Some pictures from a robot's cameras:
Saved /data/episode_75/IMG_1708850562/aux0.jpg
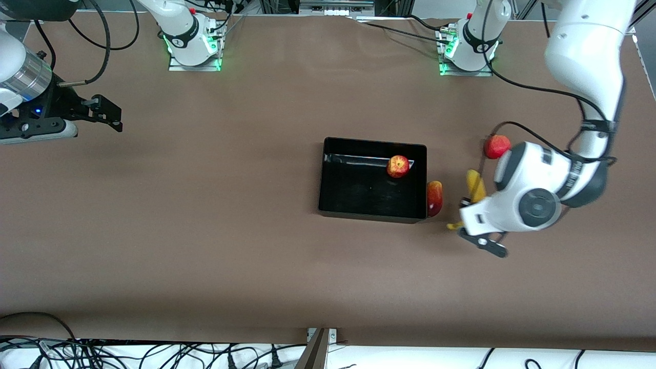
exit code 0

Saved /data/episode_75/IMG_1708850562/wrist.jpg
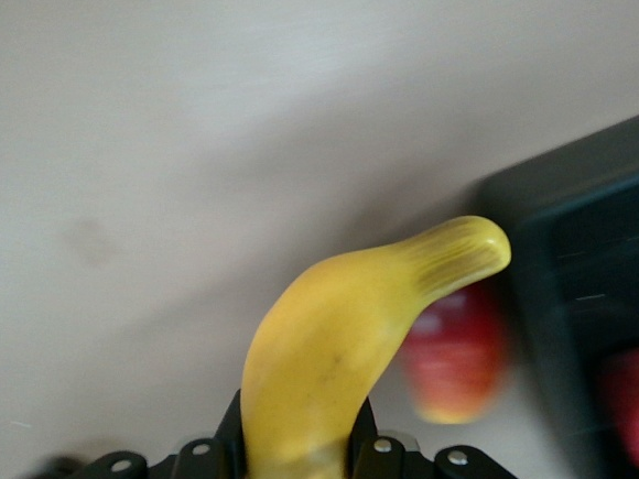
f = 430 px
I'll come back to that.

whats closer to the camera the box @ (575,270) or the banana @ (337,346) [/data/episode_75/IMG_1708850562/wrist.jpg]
The banana
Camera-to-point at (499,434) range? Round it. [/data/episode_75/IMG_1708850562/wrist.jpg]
12 in
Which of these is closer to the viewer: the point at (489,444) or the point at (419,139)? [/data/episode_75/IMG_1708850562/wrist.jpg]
The point at (419,139)
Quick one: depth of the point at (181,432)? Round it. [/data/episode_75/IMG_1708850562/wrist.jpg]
12 in
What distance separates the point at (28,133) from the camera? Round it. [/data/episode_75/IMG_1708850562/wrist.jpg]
10 in
